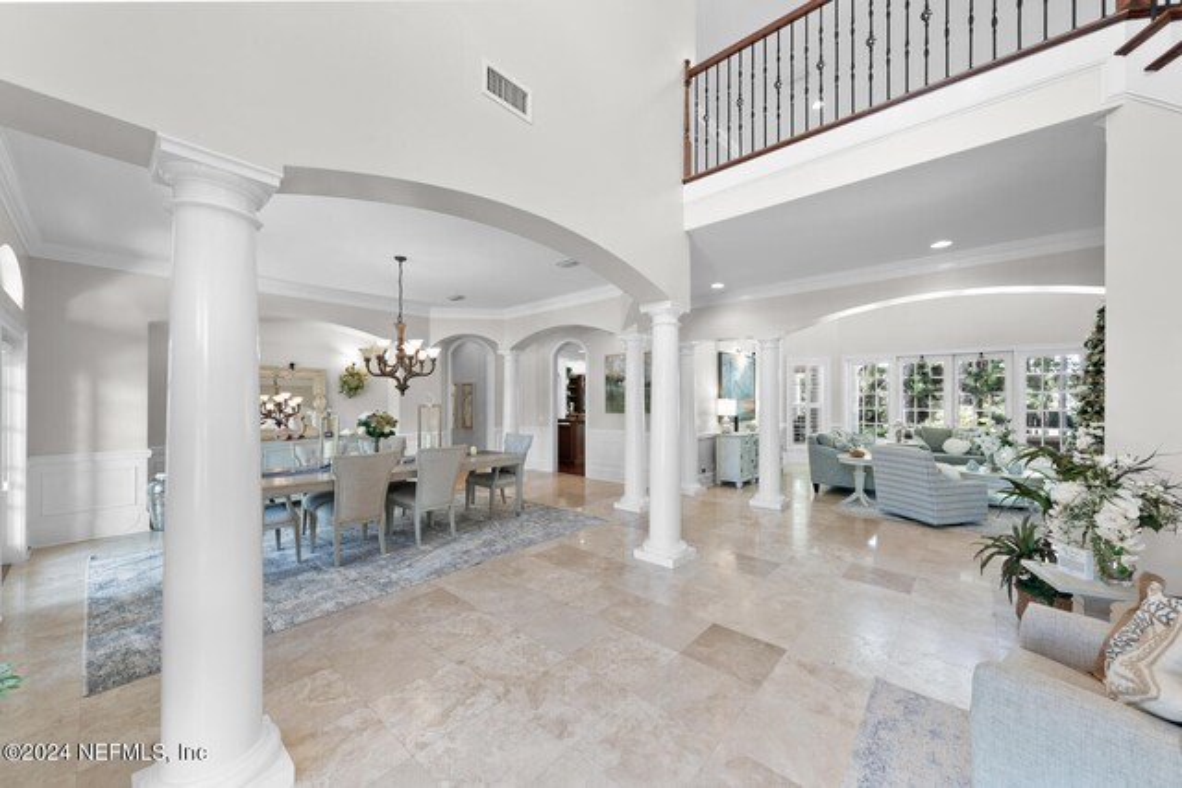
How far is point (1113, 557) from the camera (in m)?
1.991
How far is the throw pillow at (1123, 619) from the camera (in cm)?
145.8
